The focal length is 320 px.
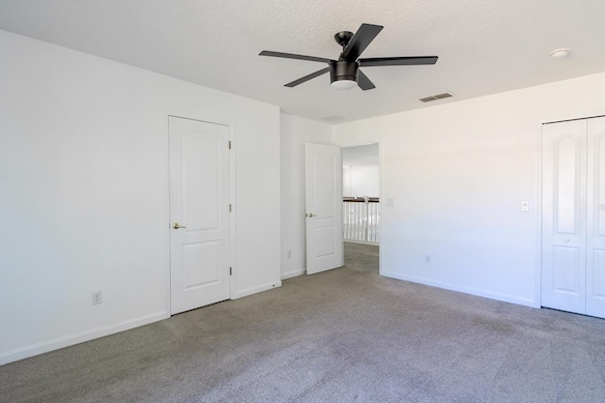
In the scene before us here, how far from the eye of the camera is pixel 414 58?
2.18m

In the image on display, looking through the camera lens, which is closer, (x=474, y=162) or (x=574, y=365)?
(x=574, y=365)

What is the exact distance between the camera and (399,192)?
4841mm

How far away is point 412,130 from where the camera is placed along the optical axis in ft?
15.4

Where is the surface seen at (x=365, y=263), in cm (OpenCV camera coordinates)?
(115, 114, 583)

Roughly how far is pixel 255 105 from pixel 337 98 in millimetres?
1066

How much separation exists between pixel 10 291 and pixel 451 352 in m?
3.54

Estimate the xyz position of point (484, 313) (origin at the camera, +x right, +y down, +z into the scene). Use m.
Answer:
(1.99, 1.22, 3.47)

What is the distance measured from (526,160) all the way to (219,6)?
11.8ft

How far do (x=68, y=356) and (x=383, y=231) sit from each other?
405 cm

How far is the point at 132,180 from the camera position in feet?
10.3

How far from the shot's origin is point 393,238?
193 inches

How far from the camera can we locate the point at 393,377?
7.47 ft

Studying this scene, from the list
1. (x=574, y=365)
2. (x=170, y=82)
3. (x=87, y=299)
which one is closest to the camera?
(x=574, y=365)

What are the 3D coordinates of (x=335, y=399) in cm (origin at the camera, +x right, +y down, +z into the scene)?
(21, 127, 204)

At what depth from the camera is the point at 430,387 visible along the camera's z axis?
7.06 ft

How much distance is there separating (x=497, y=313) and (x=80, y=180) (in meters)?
4.37

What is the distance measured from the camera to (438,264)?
4.44 m

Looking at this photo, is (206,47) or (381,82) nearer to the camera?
(206,47)

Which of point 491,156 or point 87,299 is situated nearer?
point 87,299

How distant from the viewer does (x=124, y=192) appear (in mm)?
3080

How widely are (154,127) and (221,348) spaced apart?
2238 millimetres

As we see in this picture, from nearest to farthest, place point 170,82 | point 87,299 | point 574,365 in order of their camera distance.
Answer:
point 574,365 < point 87,299 < point 170,82
